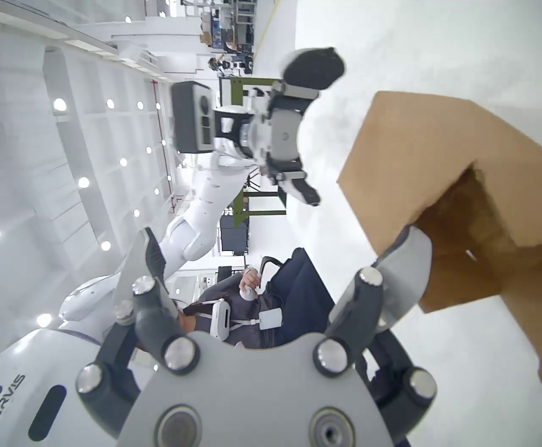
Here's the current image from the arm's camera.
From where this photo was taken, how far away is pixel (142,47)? 16.3 feet
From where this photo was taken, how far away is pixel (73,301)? 1.4 feet
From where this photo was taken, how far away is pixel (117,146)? 17.5 feet
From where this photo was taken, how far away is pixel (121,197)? 17.7 feet
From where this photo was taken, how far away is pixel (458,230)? 0.5 feet
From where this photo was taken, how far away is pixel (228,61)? 16.2 feet
